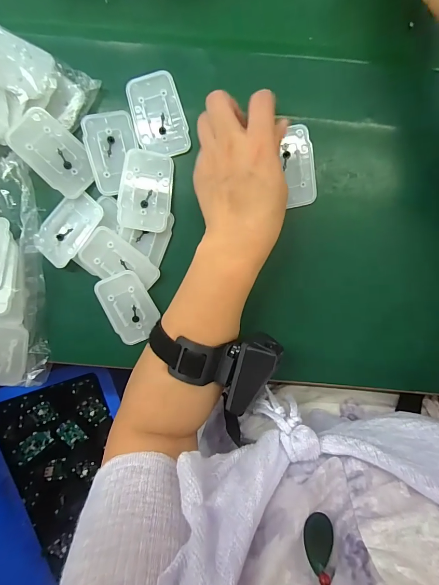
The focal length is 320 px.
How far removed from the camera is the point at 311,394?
1.161ft

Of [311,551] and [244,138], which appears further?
[244,138]

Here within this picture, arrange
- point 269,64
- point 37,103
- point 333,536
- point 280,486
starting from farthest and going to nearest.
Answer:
point 269,64 → point 37,103 → point 280,486 → point 333,536

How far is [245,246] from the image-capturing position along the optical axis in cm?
24.0

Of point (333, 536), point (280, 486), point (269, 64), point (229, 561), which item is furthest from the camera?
point (269, 64)

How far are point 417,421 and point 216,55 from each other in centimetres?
35.4

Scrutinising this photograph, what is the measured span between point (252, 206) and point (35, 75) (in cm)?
20.5

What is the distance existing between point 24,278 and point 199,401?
192 mm

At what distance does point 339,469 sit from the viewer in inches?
8.97

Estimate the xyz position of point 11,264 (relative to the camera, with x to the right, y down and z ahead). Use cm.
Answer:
(-18.6, -2.5, 28.7)

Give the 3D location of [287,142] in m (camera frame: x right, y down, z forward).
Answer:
(0.060, -0.134, 0.286)

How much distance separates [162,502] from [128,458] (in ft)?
0.142

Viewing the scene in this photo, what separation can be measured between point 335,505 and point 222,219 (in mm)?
211

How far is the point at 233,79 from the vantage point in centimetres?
28.9

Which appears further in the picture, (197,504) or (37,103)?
(37,103)

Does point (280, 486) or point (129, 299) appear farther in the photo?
point (129, 299)

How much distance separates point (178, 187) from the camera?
29.5 cm

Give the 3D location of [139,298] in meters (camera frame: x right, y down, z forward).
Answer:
(-0.074, 0.006, 0.299)

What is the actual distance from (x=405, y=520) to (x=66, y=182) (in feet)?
1.130

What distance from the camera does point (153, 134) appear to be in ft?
0.937

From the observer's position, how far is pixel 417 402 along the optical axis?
1.187 feet

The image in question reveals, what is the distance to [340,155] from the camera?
0.294 metres

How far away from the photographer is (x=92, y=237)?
11.37 inches
